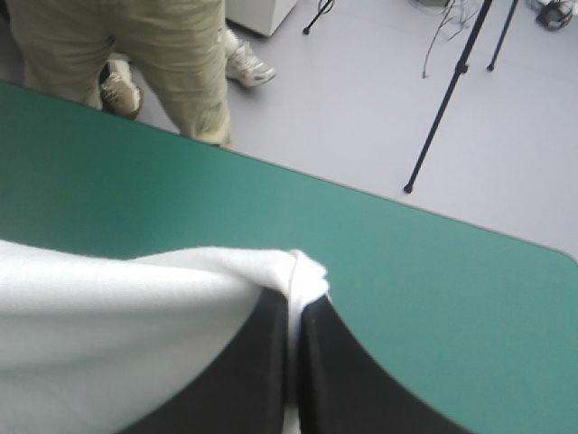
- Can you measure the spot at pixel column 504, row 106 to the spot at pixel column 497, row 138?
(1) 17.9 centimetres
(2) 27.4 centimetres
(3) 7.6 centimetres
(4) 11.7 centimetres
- (1) 17.9 centimetres
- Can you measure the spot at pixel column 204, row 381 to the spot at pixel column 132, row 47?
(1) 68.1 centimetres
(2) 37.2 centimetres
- (1) 68.1 centimetres
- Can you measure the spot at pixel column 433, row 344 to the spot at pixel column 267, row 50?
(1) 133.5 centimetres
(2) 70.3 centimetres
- (1) 133.5 centimetres
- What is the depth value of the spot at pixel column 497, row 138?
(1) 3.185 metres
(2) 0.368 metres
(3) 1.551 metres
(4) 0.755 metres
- (3) 1.551 metres
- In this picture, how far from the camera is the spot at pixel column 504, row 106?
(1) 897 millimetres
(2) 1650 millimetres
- (2) 1650 millimetres
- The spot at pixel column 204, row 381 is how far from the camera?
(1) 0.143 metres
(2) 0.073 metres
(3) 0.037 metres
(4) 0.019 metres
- (2) 0.073 metres
